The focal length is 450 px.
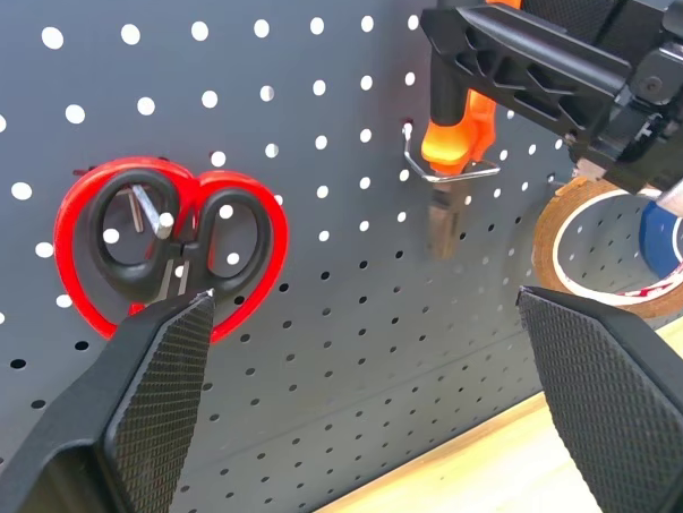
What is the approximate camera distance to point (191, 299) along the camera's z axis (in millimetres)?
93

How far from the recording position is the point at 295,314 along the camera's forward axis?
0.764 ft

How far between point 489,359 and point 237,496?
21.5cm

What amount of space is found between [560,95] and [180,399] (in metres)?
0.126

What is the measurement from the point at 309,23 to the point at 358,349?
0.592ft

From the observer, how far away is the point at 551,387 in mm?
92

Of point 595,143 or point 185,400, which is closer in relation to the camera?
point 185,400

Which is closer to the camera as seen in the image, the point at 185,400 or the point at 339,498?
the point at 185,400

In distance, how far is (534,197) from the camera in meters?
0.281

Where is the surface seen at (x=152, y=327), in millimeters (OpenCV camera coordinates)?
(-32, 12, 76)

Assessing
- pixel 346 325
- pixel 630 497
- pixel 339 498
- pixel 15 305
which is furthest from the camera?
pixel 339 498

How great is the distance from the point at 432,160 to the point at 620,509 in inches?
5.84

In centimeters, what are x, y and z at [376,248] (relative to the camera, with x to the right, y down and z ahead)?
(1.9, -0.4, 23.8)

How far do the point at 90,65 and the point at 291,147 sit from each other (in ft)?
0.254

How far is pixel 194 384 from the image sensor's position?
0.290 ft

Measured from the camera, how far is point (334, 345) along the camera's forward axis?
0.857 ft

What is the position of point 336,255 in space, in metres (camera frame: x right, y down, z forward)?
(-0.002, 0.000, 0.227)

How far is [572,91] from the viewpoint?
0.126m

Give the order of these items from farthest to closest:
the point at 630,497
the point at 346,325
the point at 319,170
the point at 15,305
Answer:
the point at 346,325
the point at 319,170
the point at 15,305
the point at 630,497

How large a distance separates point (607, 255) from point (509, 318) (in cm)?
10.0

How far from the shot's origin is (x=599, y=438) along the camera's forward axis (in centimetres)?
7.5

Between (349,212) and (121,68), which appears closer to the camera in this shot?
(121,68)

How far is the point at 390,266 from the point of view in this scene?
25.0cm
